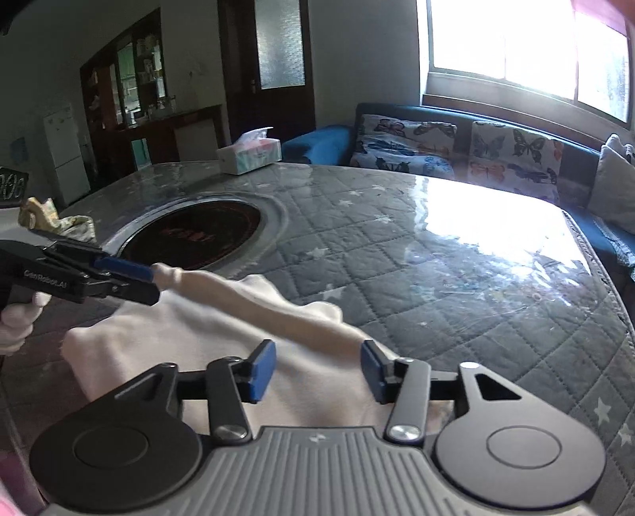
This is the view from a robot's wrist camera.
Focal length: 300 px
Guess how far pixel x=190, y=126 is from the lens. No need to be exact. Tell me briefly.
It's 96 inches away.
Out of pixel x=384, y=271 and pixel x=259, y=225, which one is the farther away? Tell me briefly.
The more distant is pixel x=259, y=225.
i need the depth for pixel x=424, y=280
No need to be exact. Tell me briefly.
The camera is 11 inches from pixel x=424, y=280.
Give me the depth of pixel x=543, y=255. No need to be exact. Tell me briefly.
Somewhere near 12 inches.
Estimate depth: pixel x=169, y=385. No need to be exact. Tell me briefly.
The camera is 3 inches from pixel x=169, y=385.
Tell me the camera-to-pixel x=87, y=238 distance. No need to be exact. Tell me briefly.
Looks like 16 inches.
